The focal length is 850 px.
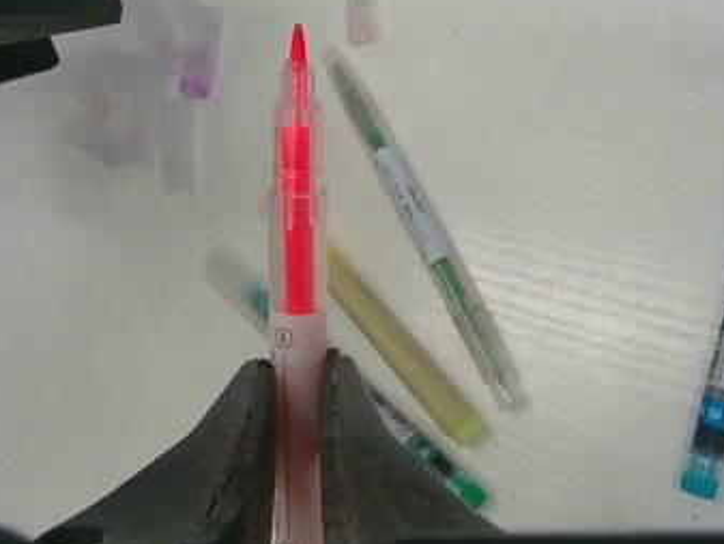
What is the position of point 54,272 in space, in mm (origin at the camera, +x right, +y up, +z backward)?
(-139, 0, -379)

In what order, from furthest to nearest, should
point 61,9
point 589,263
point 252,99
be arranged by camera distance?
point 252,99 > point 61,9 > point 589,263

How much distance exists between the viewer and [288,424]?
13.1 cm

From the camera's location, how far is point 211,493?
8.8 cm

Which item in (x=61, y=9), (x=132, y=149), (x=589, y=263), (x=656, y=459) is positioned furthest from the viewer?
(x=132, y=149)

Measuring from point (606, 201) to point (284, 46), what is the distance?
0.15 m

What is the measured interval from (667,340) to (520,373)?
44mm

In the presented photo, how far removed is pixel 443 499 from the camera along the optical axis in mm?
87

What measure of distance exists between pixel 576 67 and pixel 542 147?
0.093ft

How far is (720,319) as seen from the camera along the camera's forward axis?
0.24 m

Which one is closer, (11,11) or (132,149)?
(11,11)

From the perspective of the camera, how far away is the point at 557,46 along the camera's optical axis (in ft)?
0.93

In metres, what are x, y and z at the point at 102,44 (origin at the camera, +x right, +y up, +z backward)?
(-0.124, 0.108, -0.397)

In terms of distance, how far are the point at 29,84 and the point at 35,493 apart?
201mm

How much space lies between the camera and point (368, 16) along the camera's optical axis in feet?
1.07

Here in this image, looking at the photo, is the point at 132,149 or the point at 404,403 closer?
the point at 404,403

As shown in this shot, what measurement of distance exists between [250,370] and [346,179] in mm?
185

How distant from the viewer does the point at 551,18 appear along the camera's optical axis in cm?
28.8

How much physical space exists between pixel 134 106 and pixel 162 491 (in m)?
0.32

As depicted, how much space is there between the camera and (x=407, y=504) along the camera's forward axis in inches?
3.33

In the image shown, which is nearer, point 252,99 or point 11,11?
point 11,11

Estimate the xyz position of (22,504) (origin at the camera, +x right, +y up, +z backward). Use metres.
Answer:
(-0.146, -0.099, -0.357)

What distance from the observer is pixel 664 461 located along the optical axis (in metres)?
0.24
